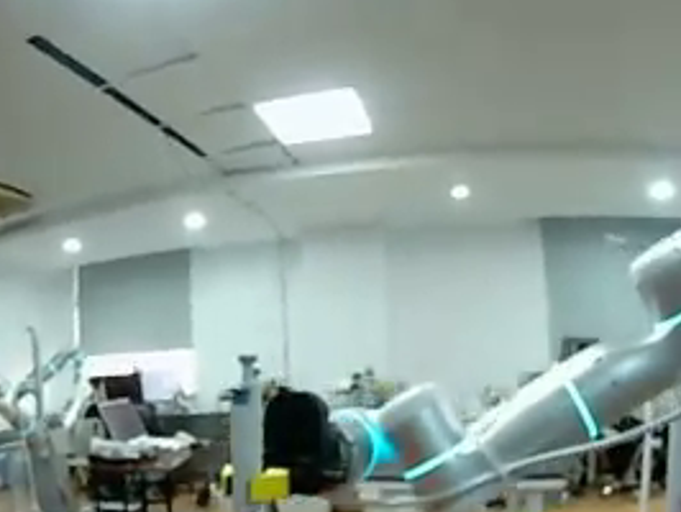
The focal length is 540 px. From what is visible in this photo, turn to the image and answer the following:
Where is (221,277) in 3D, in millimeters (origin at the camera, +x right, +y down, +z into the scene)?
(-1270, 219, 5762)

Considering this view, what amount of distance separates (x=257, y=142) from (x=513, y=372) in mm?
3222

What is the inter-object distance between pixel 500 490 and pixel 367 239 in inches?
193.51

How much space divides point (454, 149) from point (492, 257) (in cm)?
175.3

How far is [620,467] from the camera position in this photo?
388.5 centimetres

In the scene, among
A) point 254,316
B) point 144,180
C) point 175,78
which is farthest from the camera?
point 254,316

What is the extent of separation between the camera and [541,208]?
4974 millimetres

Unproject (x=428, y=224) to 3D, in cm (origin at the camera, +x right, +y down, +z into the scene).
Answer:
(88.5, -33.9, 544.6)

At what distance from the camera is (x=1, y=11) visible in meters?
1.771

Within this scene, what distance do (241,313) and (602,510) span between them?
155.66 inches

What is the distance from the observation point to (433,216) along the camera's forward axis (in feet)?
17.422

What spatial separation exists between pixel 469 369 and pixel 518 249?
1.303 m

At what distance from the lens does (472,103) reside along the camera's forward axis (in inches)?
125.56

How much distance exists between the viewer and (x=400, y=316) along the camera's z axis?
17.371ft

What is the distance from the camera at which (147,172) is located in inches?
152.33

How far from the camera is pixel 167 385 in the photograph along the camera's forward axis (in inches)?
220.16

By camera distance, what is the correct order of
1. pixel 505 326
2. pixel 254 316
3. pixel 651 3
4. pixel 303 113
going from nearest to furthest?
1. pixel 651 3
2. pixel 303 113
3. pixel 505 326
4. pixel 254 316

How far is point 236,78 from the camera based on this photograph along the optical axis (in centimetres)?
275.1

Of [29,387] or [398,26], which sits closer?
[398,26]

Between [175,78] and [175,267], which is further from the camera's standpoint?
[175,267]

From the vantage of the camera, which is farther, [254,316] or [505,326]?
[254,316]

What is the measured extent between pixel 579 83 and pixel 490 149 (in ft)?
3.431

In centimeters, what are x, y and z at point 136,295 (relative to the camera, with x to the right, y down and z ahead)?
(-231.4, 39.9, 592.4)
